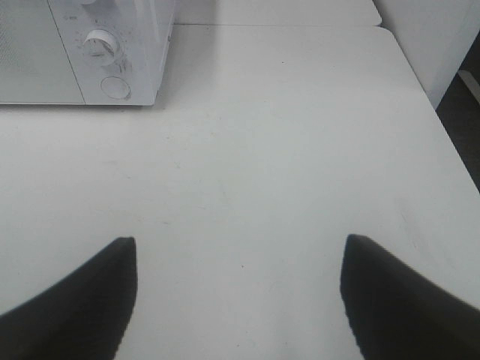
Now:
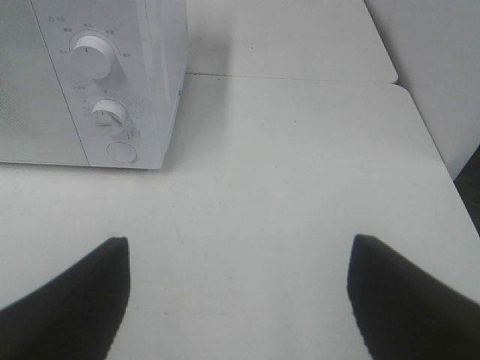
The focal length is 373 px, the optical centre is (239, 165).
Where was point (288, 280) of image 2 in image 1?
[277, 193]
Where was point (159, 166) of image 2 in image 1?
[152, 102]
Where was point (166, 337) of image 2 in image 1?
[166, 242]
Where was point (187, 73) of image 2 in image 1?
[176, 22]
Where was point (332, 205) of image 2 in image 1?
[318, 132]
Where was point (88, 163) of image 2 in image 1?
[85, 102]
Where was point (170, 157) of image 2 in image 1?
[163, 97]
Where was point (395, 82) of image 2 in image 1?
[379, 25]
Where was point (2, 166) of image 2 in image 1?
[3, 110]
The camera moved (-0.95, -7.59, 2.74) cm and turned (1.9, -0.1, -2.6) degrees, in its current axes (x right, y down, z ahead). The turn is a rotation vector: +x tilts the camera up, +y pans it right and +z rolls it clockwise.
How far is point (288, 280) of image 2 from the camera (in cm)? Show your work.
Same point in image 1: (277, 193)
Lens distortion: small
Without the rotation = (277, 193) rotated by (-1.9, 0.1, 2.6) degrees = (276, 207)
Shift in y = 207 - 280 = -73 px
Pixels from centre = 207 - 165 = 42 px
Depth = (focal length × move down - pixels from centre × move ahead) / shift = (373 × (-7.59) - 42 × 2.74) / (-73) = (-2831.07 - 115.08) / (-73) = -2946.15 / (-73) = 40.4 cm
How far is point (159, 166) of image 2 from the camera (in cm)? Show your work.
Same point in image 1: (152, 102)
Lens distortion: small
Without the rotation = (152, 102) rotated by (-1.9, 0.1, 2.6) degrees = (156, 111)
Shift in y = 111 - 166 = -55 px
Pixels from centre = 111 - 165 = -54 px
Depth = (focal length × move down - pixels from centre × move ahead) / shift = (373 × (-7.59) - (-54) × 2.74) / (-55) = (-2831.07 - (-147.96)) / (-55) = -2683.11 / (-55) = 48.8 cm
